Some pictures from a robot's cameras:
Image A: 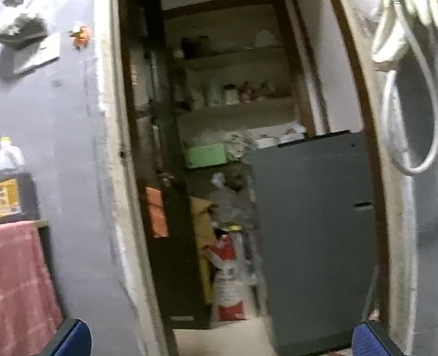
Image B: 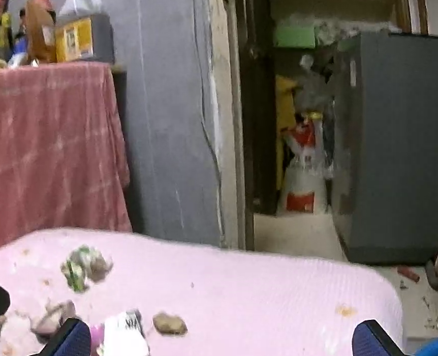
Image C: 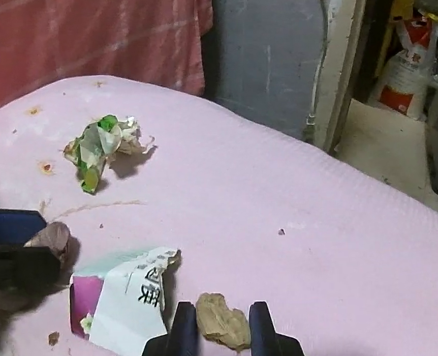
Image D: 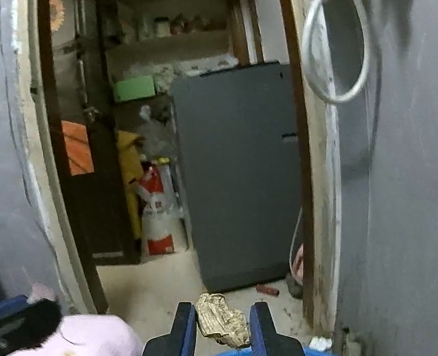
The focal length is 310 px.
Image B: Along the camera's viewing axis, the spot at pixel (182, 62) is 67 cm out.
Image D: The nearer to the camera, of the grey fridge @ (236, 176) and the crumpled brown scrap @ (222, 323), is the crumpled brown scrap.
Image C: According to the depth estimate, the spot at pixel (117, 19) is 37 cm from the camera.
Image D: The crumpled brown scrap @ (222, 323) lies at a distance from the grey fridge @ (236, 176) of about 102 cm.
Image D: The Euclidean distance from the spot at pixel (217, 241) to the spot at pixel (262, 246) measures 18 cm.
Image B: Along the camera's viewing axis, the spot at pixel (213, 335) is 19 cm out.
